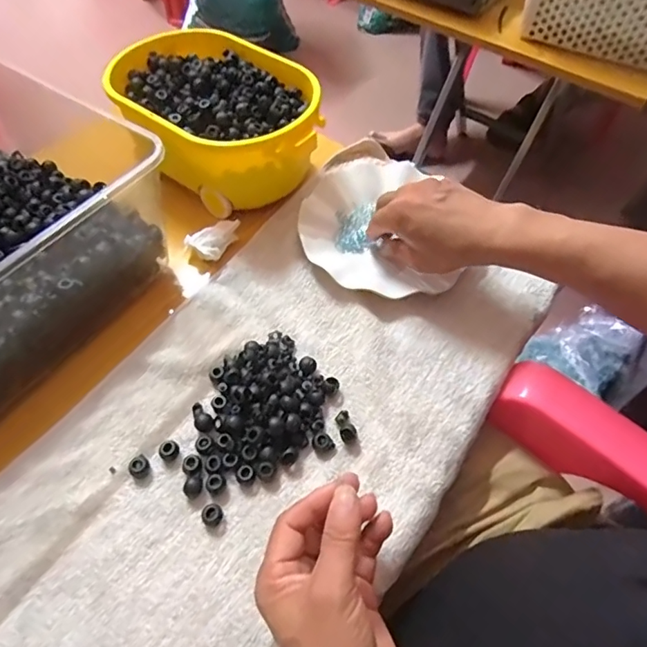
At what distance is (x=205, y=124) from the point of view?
0.512 m

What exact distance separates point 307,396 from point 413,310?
140mm

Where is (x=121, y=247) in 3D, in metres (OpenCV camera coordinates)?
(-0.175, -0.066, 0.431)

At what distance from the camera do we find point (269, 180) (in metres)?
0.513

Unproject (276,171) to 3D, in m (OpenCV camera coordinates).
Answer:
(-0.047, -0.154, 0.504)

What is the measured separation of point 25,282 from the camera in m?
0.420

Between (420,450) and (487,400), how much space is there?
7.7 centimetres

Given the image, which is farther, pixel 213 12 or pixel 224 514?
pixel 213 12

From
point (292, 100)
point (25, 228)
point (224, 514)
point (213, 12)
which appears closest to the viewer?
point (224, 514)

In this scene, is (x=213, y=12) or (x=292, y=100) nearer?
(x=292, y=100)

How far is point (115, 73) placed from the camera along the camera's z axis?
550 mm

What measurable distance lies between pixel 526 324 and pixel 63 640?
449mm

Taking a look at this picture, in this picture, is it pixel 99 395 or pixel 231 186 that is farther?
pixel 231 186

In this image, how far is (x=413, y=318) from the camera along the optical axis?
1.551ft

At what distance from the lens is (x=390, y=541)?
36.7cm

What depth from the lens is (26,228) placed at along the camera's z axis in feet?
1.563

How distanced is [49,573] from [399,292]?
36.0 cm

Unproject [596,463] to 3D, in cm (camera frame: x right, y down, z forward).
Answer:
(23.4, 12.0, 42.7)

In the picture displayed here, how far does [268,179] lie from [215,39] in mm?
206

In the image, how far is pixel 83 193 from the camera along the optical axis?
47.0cm

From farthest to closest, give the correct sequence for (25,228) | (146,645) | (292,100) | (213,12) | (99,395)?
(213,12) → (292,100) → (25,228) → (99,395) → (146,645)

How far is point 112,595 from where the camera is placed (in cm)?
34.7

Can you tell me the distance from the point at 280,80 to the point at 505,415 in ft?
1.402
